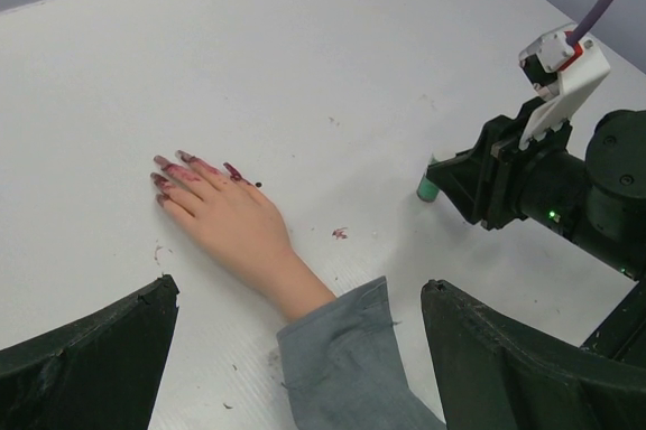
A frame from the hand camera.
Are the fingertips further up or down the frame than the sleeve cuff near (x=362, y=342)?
up
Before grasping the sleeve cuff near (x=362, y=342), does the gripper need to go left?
no
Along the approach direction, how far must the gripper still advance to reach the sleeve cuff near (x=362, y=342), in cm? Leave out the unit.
8.0
